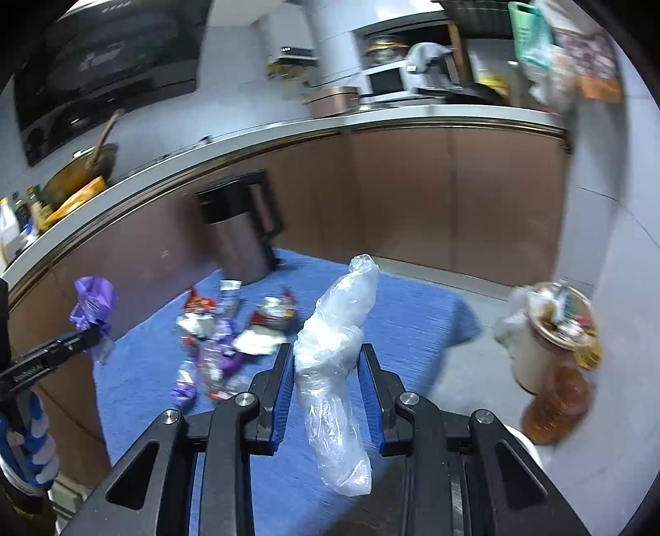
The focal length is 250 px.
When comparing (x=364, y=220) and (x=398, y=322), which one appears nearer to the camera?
(x=398, y=322)

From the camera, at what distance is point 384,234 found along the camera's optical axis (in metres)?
1.19

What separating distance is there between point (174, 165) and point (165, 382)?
1.673 ft

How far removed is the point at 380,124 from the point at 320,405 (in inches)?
41.54

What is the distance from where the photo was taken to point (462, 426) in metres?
0.06

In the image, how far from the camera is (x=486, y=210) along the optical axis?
2.592ft

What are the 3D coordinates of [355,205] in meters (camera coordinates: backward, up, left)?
(-1.127, 0.376, -0.139)

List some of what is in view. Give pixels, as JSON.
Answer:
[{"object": "clear plastic bag", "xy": [338, 342]}]

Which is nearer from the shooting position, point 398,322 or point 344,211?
point 398,322

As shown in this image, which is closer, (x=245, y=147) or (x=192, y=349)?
(x=192, y=349)

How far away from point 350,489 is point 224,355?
326 millimetres

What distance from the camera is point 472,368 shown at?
0.73m

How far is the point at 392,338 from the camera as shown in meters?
0.36

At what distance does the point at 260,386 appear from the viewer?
0.312 ft

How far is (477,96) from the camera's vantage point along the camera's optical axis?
58.5cm

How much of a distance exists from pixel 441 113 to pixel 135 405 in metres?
1.17

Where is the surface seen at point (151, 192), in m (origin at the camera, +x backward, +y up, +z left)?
(-0.488, 0.232, 0.430)

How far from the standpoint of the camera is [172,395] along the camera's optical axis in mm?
348
